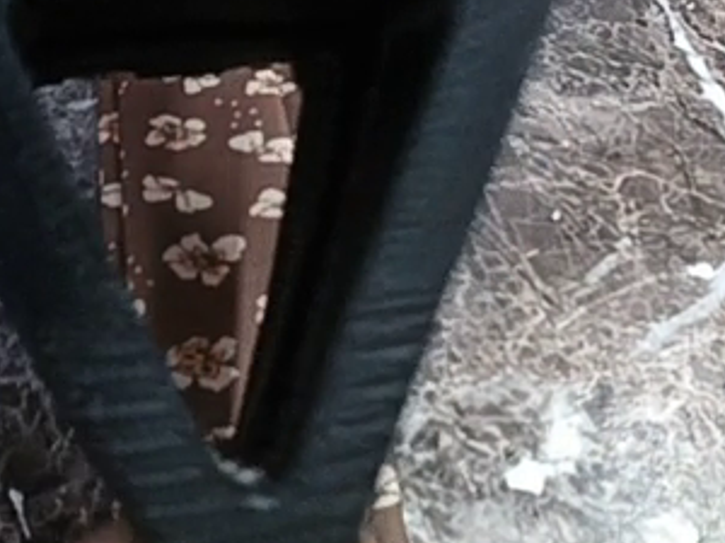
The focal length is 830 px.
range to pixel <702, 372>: 13.7 cm
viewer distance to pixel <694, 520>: 12.2 cm
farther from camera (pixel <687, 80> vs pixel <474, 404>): Pixel <687, 80>
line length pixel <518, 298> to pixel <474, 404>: 2.2 cm
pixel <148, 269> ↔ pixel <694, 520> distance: 9.9 cm
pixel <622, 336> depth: 14.1 cm
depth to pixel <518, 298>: 14.5 cm
